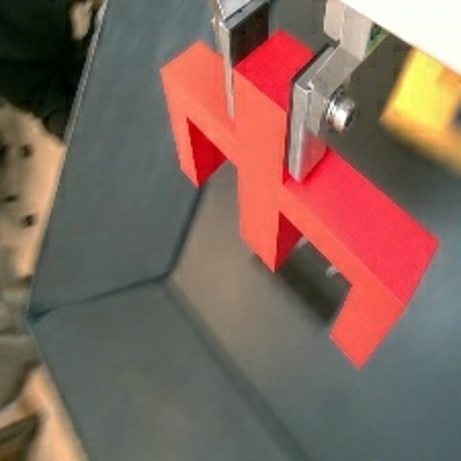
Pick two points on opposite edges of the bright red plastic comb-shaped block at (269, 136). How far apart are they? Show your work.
Actual size ≈ 15.4 cm
Opposite edges: (191, 48), (410, 297)
Apparent size = √((410 − 191)² + (297 − 48)²) = 332 px
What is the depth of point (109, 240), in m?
0.534
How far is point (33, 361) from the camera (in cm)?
130.7
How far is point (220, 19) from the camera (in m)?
0.129
